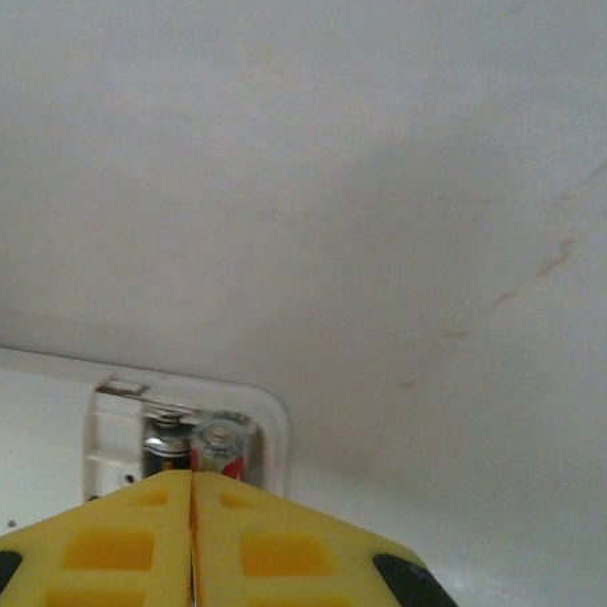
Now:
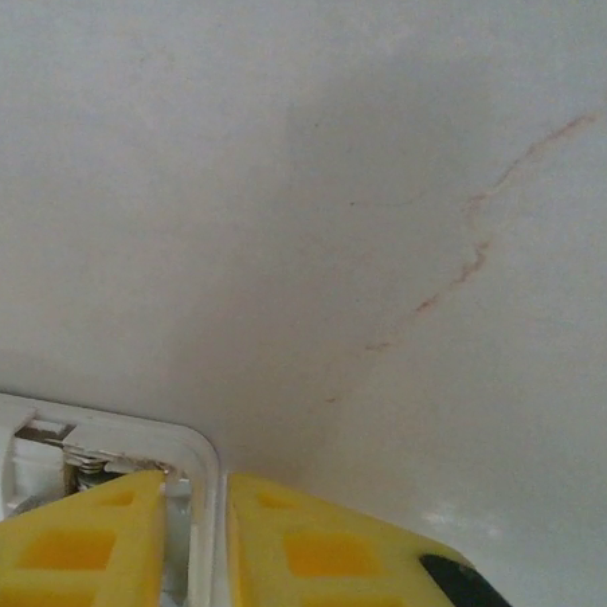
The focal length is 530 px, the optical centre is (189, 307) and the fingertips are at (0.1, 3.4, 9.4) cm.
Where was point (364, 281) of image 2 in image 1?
[446, 270]
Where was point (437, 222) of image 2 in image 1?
[522, 217]
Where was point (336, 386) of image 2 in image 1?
[412, 369]
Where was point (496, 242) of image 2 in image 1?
[580, 239]
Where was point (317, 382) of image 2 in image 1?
[394, 364]
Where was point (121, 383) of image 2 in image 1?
[199, 350]
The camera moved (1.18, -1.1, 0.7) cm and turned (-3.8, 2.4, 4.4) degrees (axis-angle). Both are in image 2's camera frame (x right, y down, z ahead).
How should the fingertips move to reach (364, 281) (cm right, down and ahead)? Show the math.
In image 1: (446, 270)
Lens distortion: small
Corrected for the turn = (446, 270) rotated by (3.8, -2.4, -4.4) degrees = (416, 217)
Shift in y = 217 - 281 = -64 px
Pixels from centre = 217 - 307 = -90 px
Depth = (focal length * move down - pixels from centre * move ahead) / shift = (530 * (-1.1) - (-90) * 0.7) / (-64) = (-583 - (-63)) / (-64) = -520 / (-64) = 8.1 cm
Right of the camera = (x - centre x) * depth / focal length = (364 - 189) * 8.1 / 530 = 2.7 cm
Down from the camera = (y - centre y) * depth / focal length = (281 - 307) * 8.1 / 530 = -0.4 cm
From the fingertips = (right, down, depth) - fingertips = (2.7, -0.4, 8.1) - (0.1, 3.4, 9.4) = (2.6, -3.8, -1.3) cm
Between the fingers? no
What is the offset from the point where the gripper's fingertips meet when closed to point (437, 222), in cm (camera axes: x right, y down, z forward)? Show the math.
In image 1: (522, 217)
Lens distortion: small
Corrected for the turn = (522, 217) rotated by (3.8, -2.4, -4.4) degrees = (487, 159)
Shift in y = 159 - 222 = -63 px
Pixels from centre = 159 - 307 = -148 px
Depth = (focal length * move down - pixels from centre * move ahead) / shift = (530 * (-1.1) - (-148) * 0.7) / (-63) = (-583 - (-103.6)) / (-63) = -479.4 / (-63) = 7.6 cm
Right of the camera = (x - centre x) * depth / focal length = (437 - 189) * 7.6 / 530 = 3.6 cm
Down from the camera = (y - centre y) * depth / focal length = (222 - 307) * 7.6 / 530 = -1.2 cm
From the fingertips = (right, down, depth) - fingertips = (3.6, -1.2, 7.6) - (0.1, 3.4, 9.4) = (3.5, -4.6, -1.8) cm
Between the fingers? no
